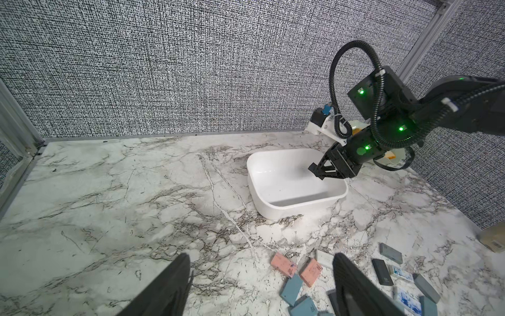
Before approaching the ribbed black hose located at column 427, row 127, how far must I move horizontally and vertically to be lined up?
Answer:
9.2 inches to the right and 0.6 inches up
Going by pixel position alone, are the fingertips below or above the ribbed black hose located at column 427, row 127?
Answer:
below
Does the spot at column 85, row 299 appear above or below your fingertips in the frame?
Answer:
below
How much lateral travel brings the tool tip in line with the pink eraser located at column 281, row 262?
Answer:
1.7 inches to the right
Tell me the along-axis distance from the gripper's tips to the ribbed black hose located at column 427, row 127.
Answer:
6.9 inches
